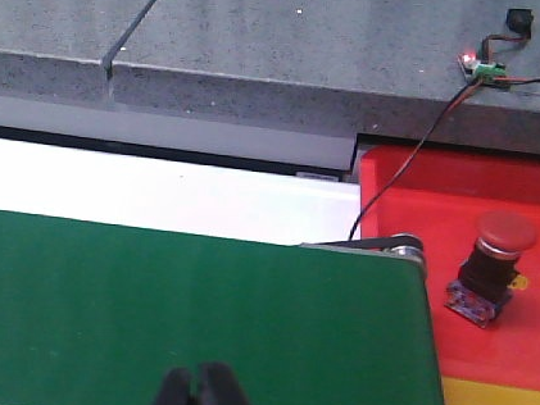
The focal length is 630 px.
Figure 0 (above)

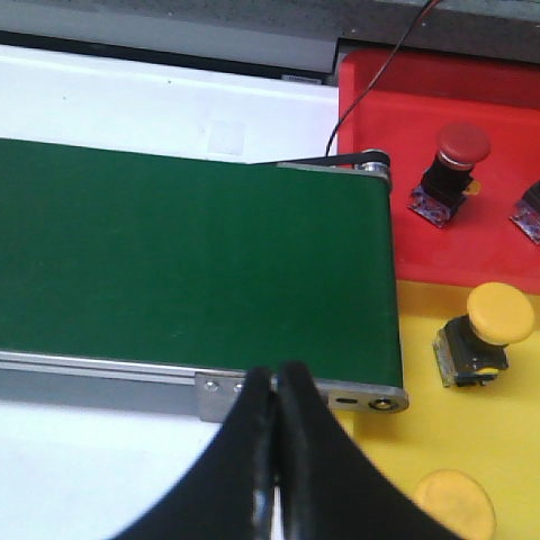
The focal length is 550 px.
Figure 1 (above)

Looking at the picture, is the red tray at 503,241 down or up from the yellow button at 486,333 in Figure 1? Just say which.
Up
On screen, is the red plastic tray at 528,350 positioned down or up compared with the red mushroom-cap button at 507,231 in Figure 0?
Down
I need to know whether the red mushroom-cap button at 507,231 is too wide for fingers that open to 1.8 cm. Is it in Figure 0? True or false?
True
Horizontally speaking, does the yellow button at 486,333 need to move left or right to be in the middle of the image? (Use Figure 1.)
Left
